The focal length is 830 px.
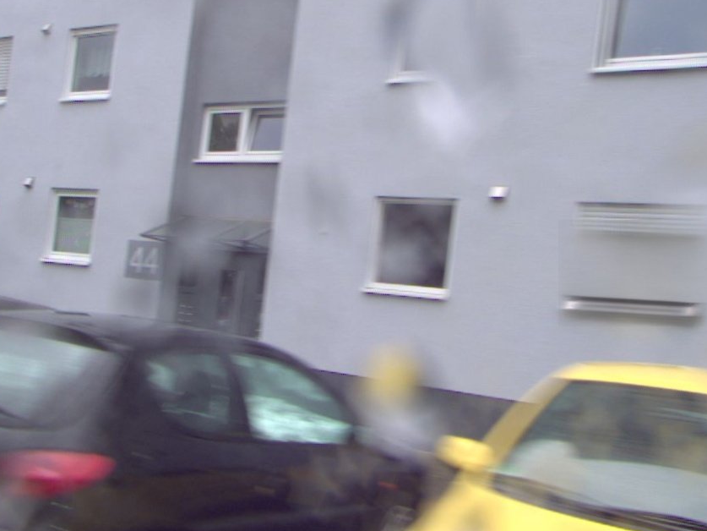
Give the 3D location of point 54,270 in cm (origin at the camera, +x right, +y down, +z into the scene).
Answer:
(-525, 10, 1450)

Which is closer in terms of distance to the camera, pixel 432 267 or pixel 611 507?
pixel 611 507

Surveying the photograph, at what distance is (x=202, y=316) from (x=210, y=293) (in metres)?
0.40

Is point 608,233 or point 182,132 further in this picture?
point 182,132

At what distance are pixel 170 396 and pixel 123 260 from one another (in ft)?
34.7

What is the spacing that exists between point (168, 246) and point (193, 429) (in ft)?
32.2

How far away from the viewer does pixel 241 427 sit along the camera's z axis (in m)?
3.81

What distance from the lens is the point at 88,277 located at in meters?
14.1

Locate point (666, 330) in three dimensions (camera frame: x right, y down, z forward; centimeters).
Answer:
(348, 71, 938)

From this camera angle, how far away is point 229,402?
13.1 feet

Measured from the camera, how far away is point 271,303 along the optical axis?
39.7ft

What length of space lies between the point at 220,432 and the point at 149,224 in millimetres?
10050

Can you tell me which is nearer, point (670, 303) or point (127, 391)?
point (127, 391)

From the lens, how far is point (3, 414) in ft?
10.1

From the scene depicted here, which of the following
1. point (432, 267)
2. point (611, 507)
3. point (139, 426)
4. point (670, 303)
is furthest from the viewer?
point (432, 267)

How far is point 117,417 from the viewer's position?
10.7 ft

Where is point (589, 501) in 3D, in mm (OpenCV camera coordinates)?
(1098, 1063, 3847)

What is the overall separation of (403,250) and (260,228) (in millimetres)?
3066

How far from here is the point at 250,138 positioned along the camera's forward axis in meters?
13.2

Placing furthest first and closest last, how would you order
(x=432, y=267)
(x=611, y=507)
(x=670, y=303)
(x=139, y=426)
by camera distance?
(x=432, y=267) → (x=670, y=303) → (x=611, y=507) → (x=139, y=426)

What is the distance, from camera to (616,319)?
9.66m

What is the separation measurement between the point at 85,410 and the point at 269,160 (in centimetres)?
997

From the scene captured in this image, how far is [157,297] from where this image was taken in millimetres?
13257
